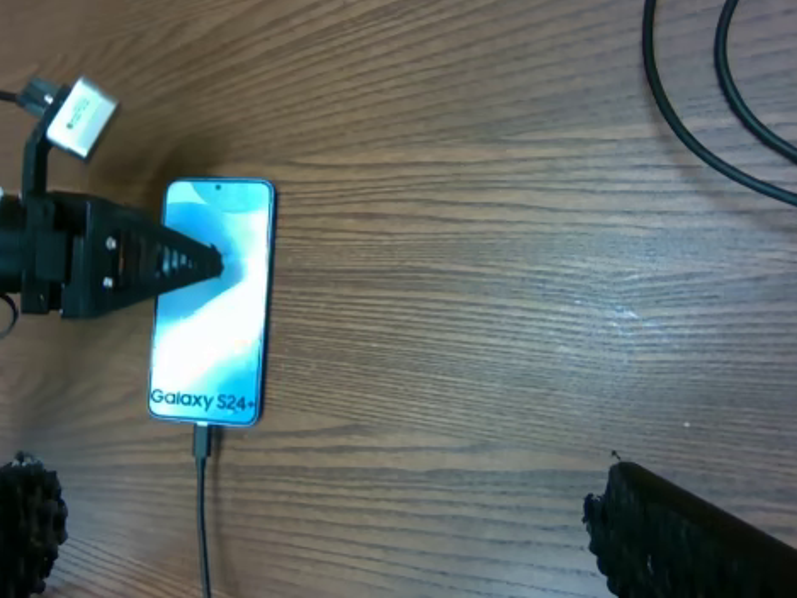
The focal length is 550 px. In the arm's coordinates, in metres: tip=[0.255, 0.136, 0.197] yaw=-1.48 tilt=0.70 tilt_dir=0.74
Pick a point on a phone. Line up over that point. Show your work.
Phone: pixel (209, 344)
Spot straight below the gripper: (525, 399)
Error right in the image ≈ -0.194 m
Error up in the image ≈ 0.029 m
Image right, in the arm's axes = (cos(yaw), sin(yaw)) = (cos(-1.48), sin(-1.48)) = (0.091, -0.996)
Image up, in the arm's axes = (-sin(yaw), cos(yaw)) = (0.996, 0.091)
Move = error right × image right + error up × image up = -0.194 × (0.091, -0.996) + 0.029 × (0.996, 0.091) = (0.011, 0.196) m
Goal = tip + move = (0.255, 0.136) + (0.011, 0.196) = (0.266, 0.332) m
Distance to move = √(0.011² + 0.196²) = 0.196 m
Lined up already (within 0.02 m)? 0.196 ≥ 0.02, so no
